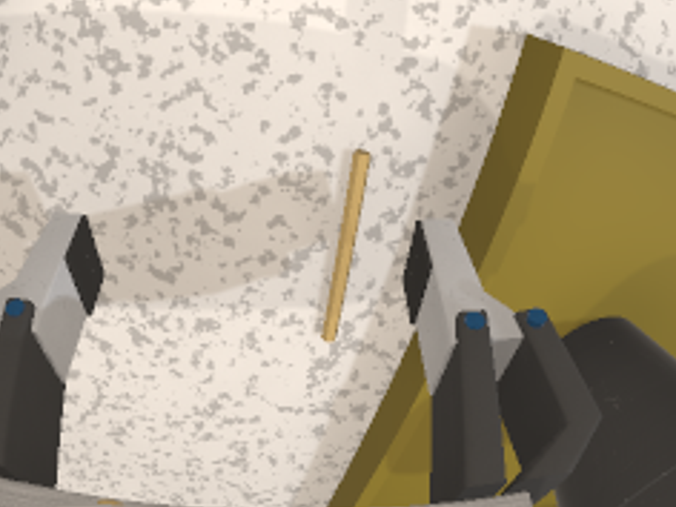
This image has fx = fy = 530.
[request] dist the cup at (645, 445) to the tray at (605, 242)?
[reply] about 8.0cm
[request] Work out whether the spot at pixel (348, 388) or the cup at (645, 445) is the more distant one.
[reply] the spot at pixel (348, 388)
[request] What's the depth of the spot at pixel (18, 55) in this frame?
[reply] about 12.8cm
[request] what is distance of the spot at pixel (390, 413) to the camera
[reply] about 20.9cm
[request] Range to the tray at (605, 242)?
[reply] about 18.9cm
